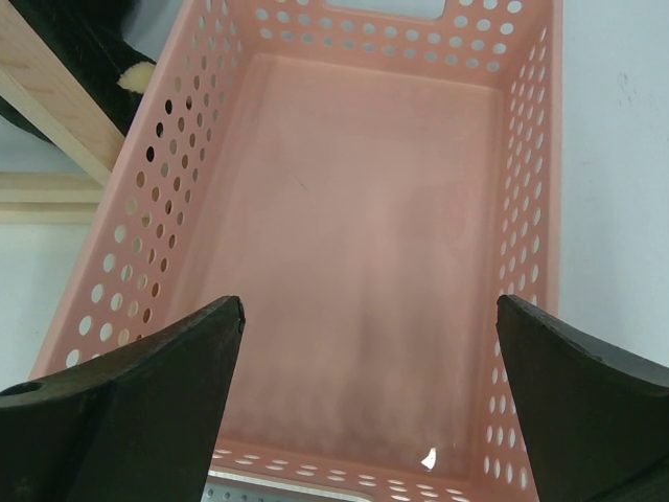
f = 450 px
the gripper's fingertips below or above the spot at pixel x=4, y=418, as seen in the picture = above
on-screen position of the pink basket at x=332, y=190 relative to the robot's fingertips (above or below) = above
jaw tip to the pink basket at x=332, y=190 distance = 16.3 cm
